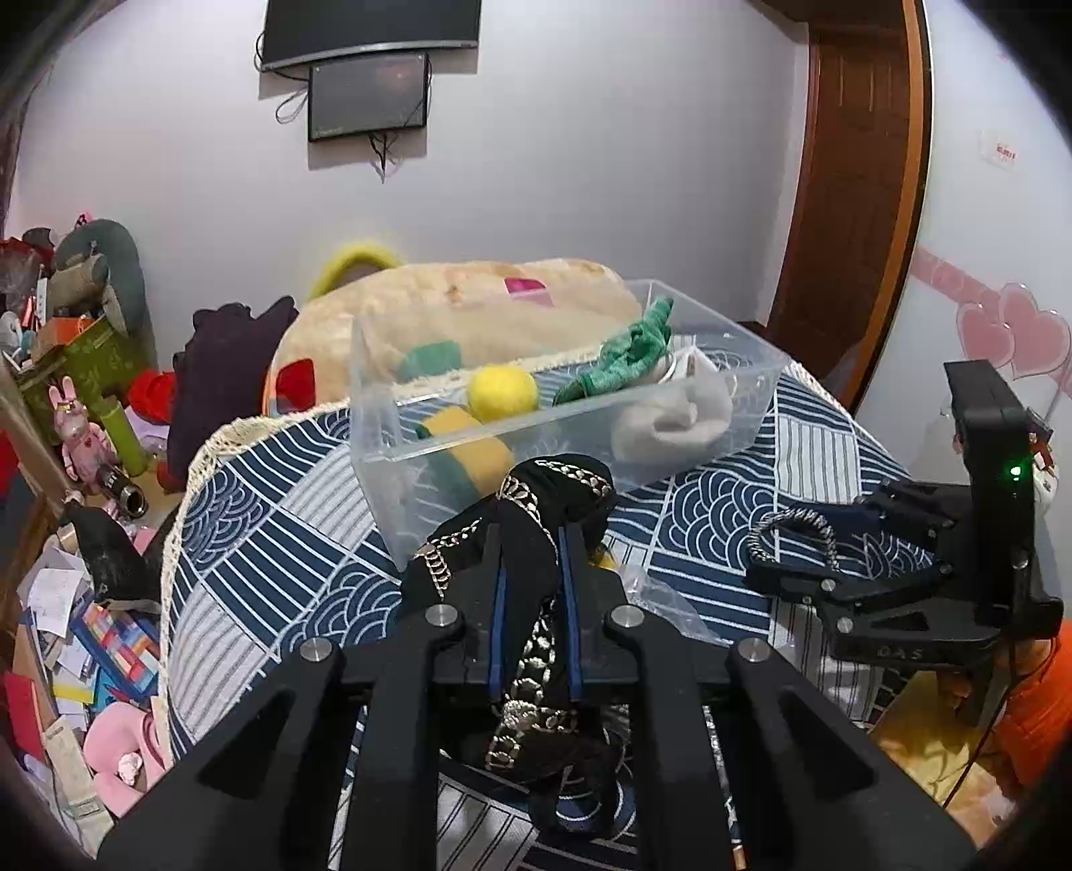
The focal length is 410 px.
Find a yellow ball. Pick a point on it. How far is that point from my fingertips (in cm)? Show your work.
Where the fingertips would meet: at (536, 540), depth ≈ 13.1 cm
Yellow ball: at (500, 391), depth ≈ 25.7 cm
Forward = object depth − fingertip depth = 25.7 − 13.1 = 12.6 cm
Right of the fingertips ≈ -2.2 cm
Down from the fingertips ≈ -6.1 cm
Distance = √(forward² + right² + down²) = √(12.6² + (-2.2)² + (-6.1)²) = 14.2 cm
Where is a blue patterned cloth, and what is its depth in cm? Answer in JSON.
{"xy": [285, 561], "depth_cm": 19.5}
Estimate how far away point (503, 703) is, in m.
0.073
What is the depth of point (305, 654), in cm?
6.2
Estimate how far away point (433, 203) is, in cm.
126.9
